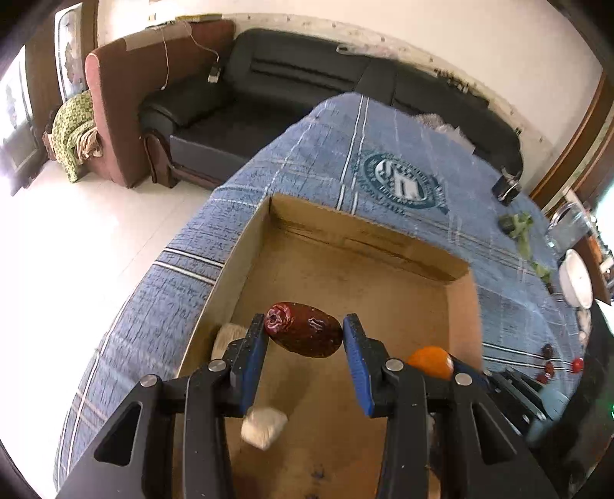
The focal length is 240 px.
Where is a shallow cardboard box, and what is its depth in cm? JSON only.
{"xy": [412, 295], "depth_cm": 19.8}
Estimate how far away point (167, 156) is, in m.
0.968
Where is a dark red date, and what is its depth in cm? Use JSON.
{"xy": [301, 328], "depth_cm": 10.6}
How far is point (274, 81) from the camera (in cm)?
99.2
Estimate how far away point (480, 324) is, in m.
0.156
